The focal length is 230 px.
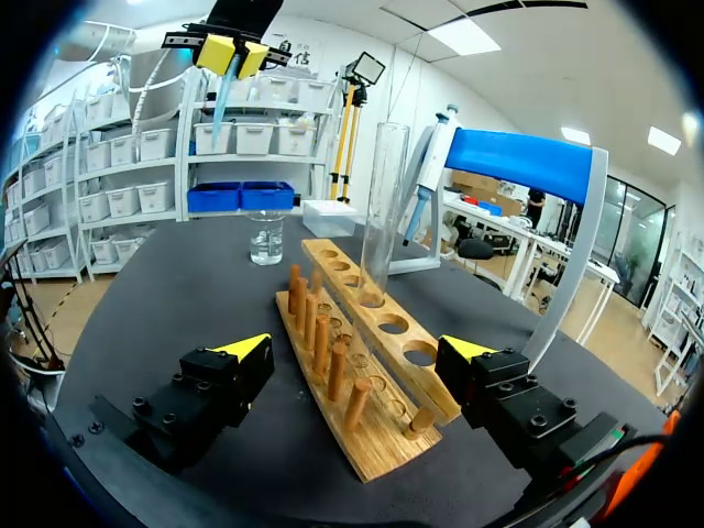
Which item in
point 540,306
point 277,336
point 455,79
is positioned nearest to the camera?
point 277,336

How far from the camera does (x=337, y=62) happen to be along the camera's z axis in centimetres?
181.2

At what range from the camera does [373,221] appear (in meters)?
0.151

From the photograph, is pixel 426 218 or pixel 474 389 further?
pixel 426 218

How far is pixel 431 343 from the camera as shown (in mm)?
132

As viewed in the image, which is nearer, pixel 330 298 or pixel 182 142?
pixel 330 298

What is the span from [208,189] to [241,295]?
196.7 centimetres

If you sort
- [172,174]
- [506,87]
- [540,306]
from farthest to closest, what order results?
[506,87]
[540,306]
[172,174]

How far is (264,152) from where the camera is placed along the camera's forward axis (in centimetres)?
146.6

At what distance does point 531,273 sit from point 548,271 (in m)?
0.260

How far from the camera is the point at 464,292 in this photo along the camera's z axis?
382 millimetres

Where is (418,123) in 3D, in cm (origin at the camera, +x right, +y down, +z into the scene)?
(79.6, -172.0, 256.9)

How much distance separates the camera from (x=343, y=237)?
1.875 feet

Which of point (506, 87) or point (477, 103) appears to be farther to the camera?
point (477, 103)

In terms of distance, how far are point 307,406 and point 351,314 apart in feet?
0.299

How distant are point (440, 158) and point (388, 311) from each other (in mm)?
240

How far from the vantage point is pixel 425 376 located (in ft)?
0.354

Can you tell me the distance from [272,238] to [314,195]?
6.539 ft

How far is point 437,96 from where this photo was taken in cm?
250.4

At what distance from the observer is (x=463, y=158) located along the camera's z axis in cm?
27.8

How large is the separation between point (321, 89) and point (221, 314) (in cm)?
184.8

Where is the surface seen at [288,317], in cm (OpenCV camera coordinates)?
(-7.6, 6.7, 24.5)

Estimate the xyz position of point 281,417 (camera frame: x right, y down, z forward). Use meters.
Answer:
(-0.061, 0.128, 0.146)
